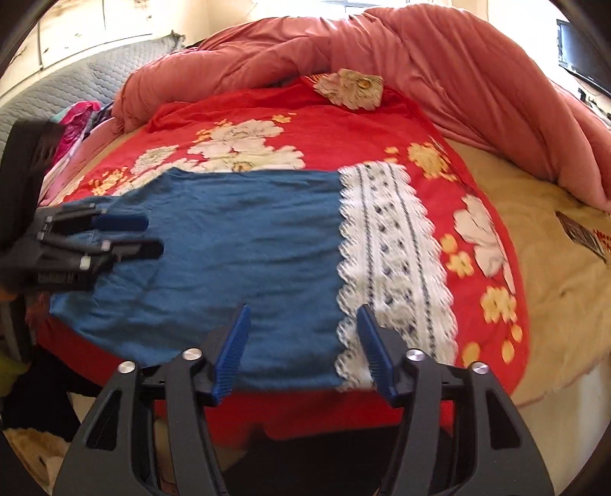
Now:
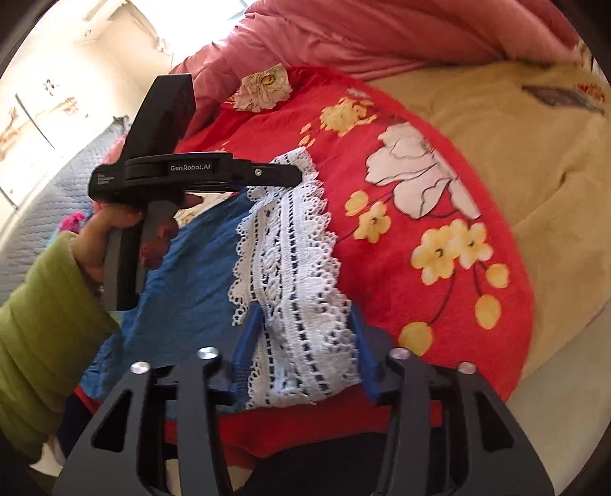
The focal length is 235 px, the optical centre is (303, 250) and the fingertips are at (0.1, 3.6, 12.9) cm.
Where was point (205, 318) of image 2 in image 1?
[285, 281]
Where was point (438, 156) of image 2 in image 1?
[498, 239]
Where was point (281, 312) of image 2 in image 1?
[414, 304]
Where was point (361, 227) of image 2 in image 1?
[452, 263]
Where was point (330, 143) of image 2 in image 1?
[418, 178]
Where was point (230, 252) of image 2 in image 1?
[323, 226]
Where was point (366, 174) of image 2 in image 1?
[454, 224]
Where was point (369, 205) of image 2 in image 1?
[458, 250]
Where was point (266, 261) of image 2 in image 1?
[388, 256]
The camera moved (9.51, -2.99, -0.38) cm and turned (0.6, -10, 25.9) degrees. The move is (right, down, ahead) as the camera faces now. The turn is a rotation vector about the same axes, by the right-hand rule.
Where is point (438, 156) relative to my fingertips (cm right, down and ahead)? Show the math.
Same point in image 1: (498, 239)
Lens distortion: too large to triangulate
Estimated depth ≈ 13.7 cm
Right of the camera ≈ 9.6 cm
Down from the camera ≈ -6.7 cm
Offset = (right, down, depth) − fingertips = (9.6, -6.7, 13.7) − (0.1, 3.6, 12.9) = (9.5, -10.3, 0.8) cm
Between the fingers? no
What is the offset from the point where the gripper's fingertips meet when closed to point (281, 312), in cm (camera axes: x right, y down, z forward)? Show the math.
Same point in image 1: (414, 304)
Lens distortion: noticeable, but triangulation still works here
With the camera's turn undone = (414, 304) rotated by (-0.6, 10, -25.9) degrees = (483, 243)
Disparity in x = 483 − 281 = 202 px
Pixels from centre = 483 − 303 = 180 px
Depth = (focal length × move right − pixels from centre × move ahead) / disparity = (235 × 9.51 − 180 × (-0.38)) / 202 = (2234.85 − (-68.4)) / 202 = 2303.25 / 202 = 11.4 cm
Right of the camera = (x − centre x) × depth / focal length = (281 − 303) × 11.4 / 235 = -1.1 cm
Down from the camera = (y − centre y) × depth / focal length = (312 − 250) × 11.4 / 235 = 3.0 cm
Offset = (right, down, depth) − fingertips = (-1.1, 3.0, 11.4) − (0.1, 3.6, 12.9) = (-1.2, -0.6, -1.5) cm
Between the fingers? yes
